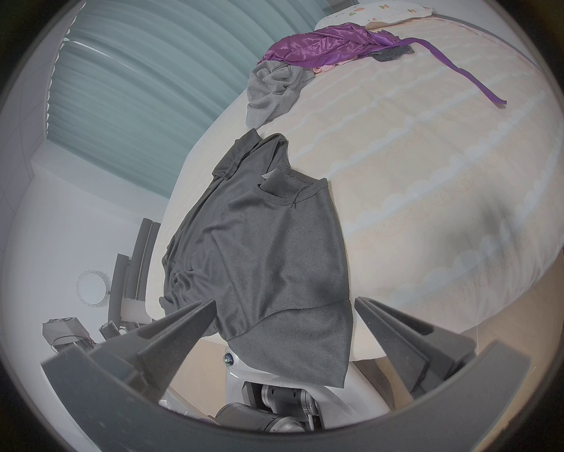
(1) Determine whether the spot at [354, 123] or the spot at [352, 185] is closer to the camera.
Solution: the spot at [352, 185]
(2) Determine whether the spot at [143, 234] or the spot at [189, 139] is closer to the camera.
Solution: the spot at [189, 139]
(3) Determine whether the spot at [249, 224] or the spot at [177, 345] is closer to the camera.
Solution: the spot at [177, 345]
(4) Taking depth into account, what's the distance between the spot at [143, 234] and the spot at [250, 317], in cm?
Solution: 262.2 cm
(5) Does the spot at [250, 317] fall at a range of less than 35 cm from the camera? (Y/N)
Solution: Y
